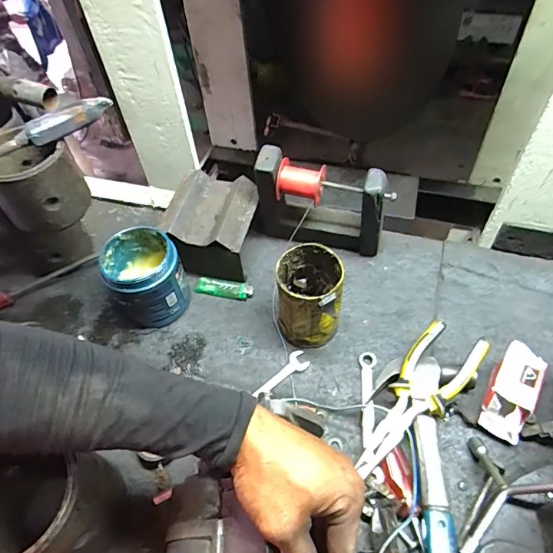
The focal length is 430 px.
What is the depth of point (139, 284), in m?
0.512
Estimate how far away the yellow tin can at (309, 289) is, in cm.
51.3
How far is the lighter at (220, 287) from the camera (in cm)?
59.0
